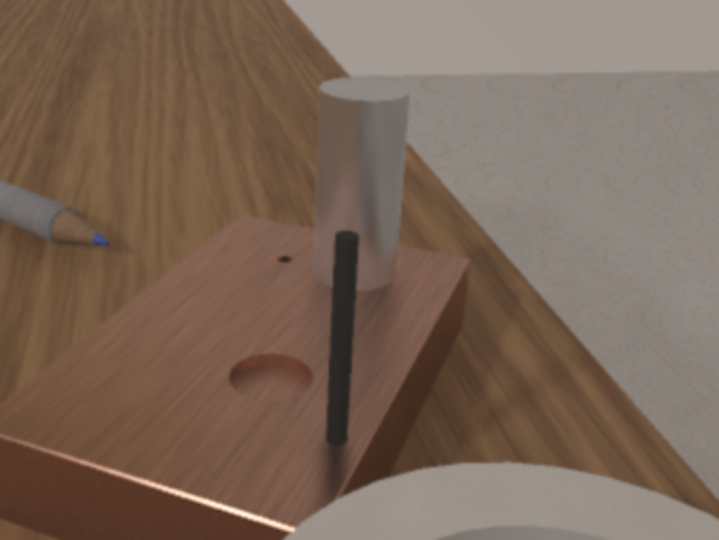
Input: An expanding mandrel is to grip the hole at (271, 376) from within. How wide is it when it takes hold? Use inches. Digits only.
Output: 0.9
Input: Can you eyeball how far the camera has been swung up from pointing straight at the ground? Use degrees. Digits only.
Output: 64
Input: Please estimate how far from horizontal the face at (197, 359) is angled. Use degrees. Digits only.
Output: 0
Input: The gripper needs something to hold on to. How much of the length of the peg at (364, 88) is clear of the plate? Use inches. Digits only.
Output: 2.6
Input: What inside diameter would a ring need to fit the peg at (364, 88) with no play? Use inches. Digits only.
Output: 1.2
